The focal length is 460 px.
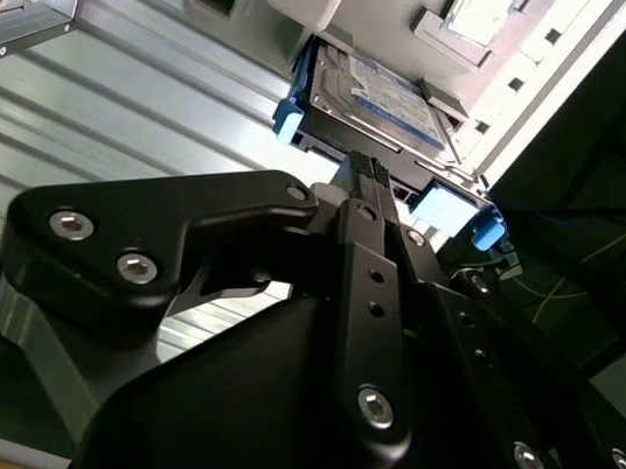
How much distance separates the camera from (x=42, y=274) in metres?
0.070

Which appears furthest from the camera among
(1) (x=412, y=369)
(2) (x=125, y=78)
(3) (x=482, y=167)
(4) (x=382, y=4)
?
(3) (x=482, y=167)

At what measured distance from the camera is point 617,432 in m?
0.086

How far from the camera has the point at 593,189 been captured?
4.130 feet

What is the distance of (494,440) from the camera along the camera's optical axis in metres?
0.068

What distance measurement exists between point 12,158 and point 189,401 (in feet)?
1.354

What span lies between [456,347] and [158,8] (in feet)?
1.065

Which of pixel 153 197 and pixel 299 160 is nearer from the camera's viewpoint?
pixel 153 197

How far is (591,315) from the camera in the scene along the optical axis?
152.7 cm

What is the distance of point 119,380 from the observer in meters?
0.069

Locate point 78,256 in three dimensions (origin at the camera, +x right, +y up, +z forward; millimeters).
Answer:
(-35, -3, 70)

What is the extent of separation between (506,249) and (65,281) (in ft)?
4.774

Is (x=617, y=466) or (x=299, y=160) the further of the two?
(x=299, y=160)

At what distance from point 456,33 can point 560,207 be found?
1160 mm

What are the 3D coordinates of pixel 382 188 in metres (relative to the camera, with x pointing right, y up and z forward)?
(0.022, 0.015, 0.147)

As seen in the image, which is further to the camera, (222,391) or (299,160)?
(299,160)

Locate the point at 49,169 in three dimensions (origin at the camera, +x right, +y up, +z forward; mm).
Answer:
(-223, 55, 396)

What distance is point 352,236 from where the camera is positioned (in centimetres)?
11.0

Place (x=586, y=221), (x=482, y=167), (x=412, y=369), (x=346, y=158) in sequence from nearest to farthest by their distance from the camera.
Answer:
(x=412, y=369) < (x=346, y=158) < (x=482, y=167) < (x=586, y=221)

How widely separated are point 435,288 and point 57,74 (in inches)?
14.06

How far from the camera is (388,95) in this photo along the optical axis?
26.6cm

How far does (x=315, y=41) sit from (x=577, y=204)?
125.8 cm

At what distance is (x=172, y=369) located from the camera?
2.62 inches
